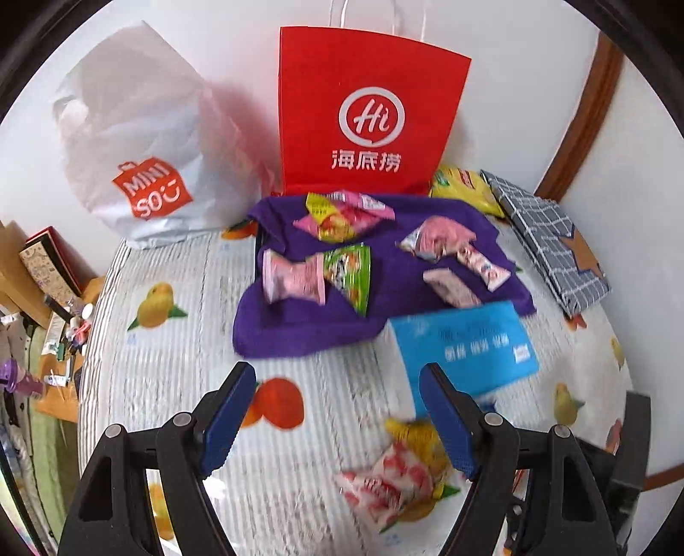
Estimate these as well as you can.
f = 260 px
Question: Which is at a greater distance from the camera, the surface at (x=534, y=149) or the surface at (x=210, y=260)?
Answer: The surface at (x=534, y=149).

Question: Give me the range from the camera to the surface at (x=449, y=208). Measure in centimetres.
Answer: Around 38.8 cm.

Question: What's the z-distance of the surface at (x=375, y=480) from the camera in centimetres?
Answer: Around 17.5 cm.

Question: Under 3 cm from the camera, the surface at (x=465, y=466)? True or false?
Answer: False.

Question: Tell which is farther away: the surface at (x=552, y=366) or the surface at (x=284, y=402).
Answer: The surface at (x=552, y=366).

